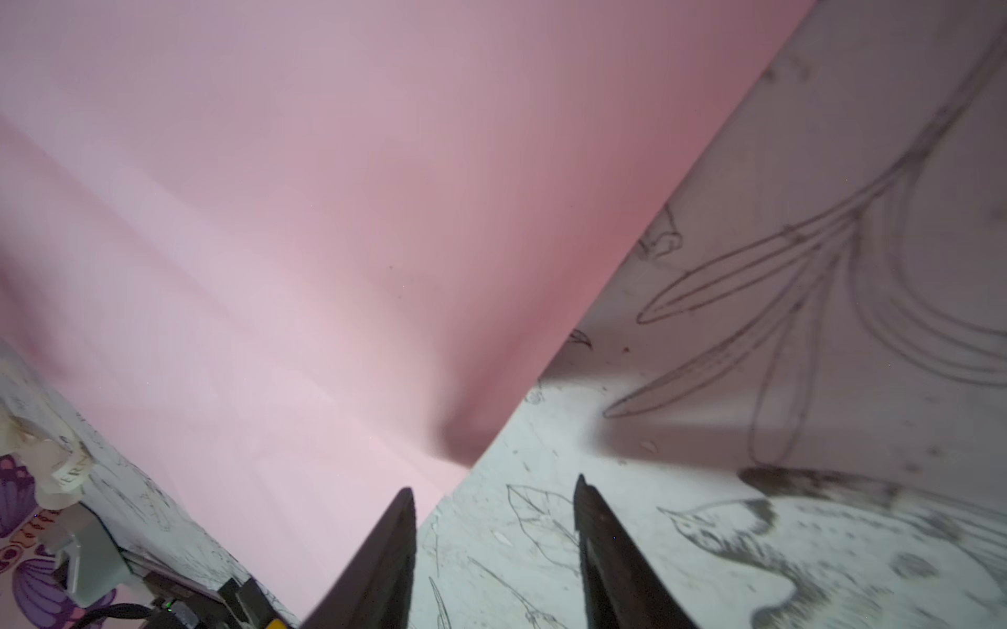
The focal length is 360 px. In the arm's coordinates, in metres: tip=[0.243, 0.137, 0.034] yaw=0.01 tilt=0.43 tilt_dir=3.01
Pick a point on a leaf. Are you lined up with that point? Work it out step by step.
Leaf: pixel (543, 512)
Spot straight below the gripper: (523, 440)
Error right in the image ~ 0.009 m
Error up in the image ~ -0.029 m
Image right, in the arm's axes = (cos(yaw), sin(yaw)) = (cos(0.01), sin(0.01)) = (1.000, 0.010)
Image up, in the arm's axes = (-sin(yaw), cos(yaw)) = (-0.010, 1.000)
Move = error right * image right + error up * image up = 0.009 * (1.000, 0.010) + (-0.029) * (-0.010, 1.000) = (0.009, -0.029) m
Target = tip + move = (0.243, 0.137) + (0.009, -0.029) = (0.252, 0.108) m
Distance to move = sqrt(0.009**2 + (-0.029)**2) = 0.030 m
Lined up (within 0.02 m)? 0.030 >= 0.02, so no
